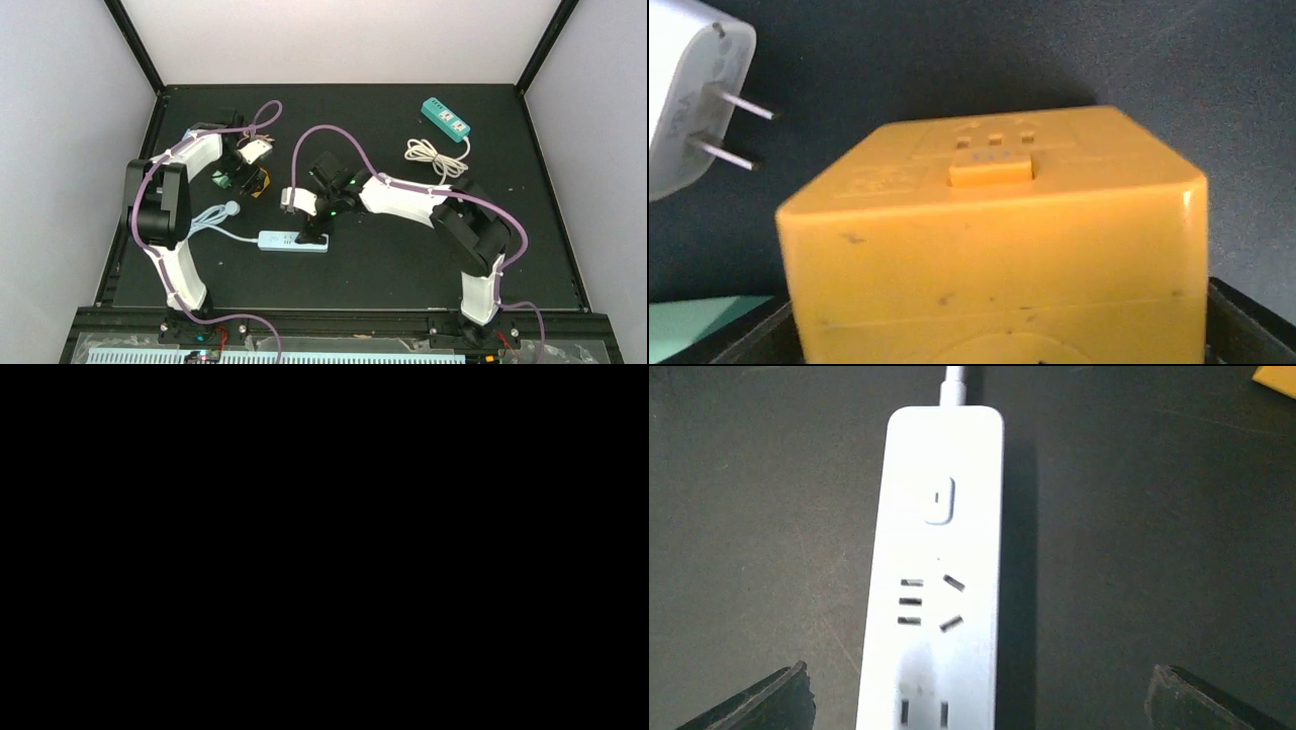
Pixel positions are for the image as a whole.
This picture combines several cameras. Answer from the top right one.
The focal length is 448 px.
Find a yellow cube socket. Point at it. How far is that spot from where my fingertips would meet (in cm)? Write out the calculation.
Where the fingertips would meet: pixel (1016, 298), depth ≈ 9.6 cm
Yellow cube socket: pixel (990, 244), depth ≈ 5.9 cm
Ahead = object depth − fingertip depth = 5.9 − 9.6 = -3.7 cm
Right of the fingertips ≈ -0.4 cm
Down from the fingertips ≈ -2.0 cm
Straight-line distance = √(ahead² + right² + down²) = √((-3.7)² + (-0.4)² + (-2.0)²) = 4.2 cm
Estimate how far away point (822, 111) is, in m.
0.112
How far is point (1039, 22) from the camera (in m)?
0.109
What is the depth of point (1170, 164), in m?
0.065
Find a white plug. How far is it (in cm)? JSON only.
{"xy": [689, 113], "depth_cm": 9.2}
